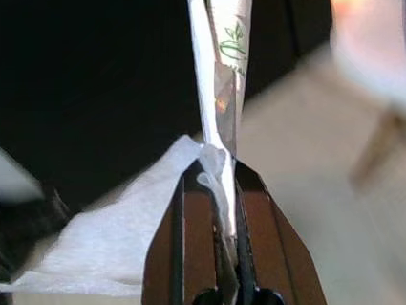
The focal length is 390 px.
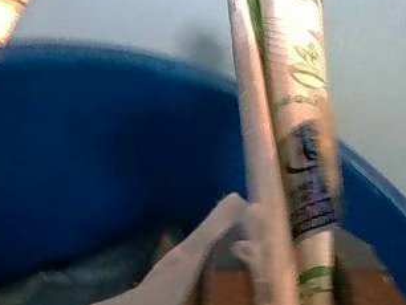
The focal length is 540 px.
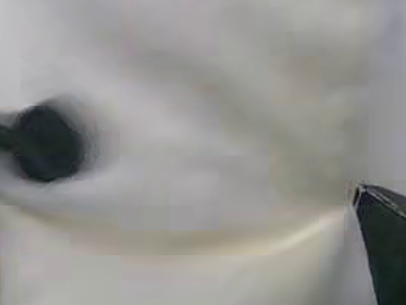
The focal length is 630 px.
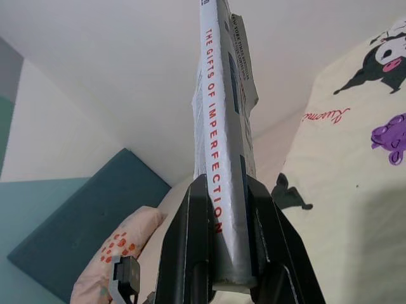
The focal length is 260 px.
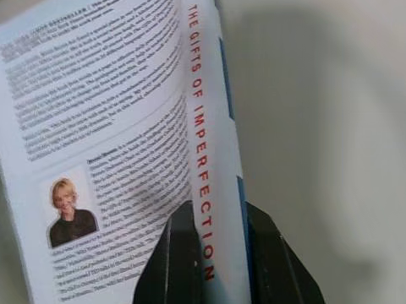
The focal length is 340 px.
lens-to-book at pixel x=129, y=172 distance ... 5.0 in
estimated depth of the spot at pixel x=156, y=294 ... 2.6 in
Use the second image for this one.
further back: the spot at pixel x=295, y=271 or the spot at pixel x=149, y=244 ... The spot at pixel x=149, y=244
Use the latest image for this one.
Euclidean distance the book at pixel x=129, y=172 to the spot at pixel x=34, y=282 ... 2.3 in
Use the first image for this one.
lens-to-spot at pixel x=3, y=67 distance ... 29.6 in
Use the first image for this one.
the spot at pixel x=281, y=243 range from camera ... 3.0 in
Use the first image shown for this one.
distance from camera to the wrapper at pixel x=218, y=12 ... 4.8 in
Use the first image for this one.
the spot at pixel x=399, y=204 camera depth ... 32.3 in
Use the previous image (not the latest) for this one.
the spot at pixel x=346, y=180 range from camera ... 16.8 in
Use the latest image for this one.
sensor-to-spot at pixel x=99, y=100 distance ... 5.4 in
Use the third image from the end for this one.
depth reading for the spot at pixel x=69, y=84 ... 4.1 in
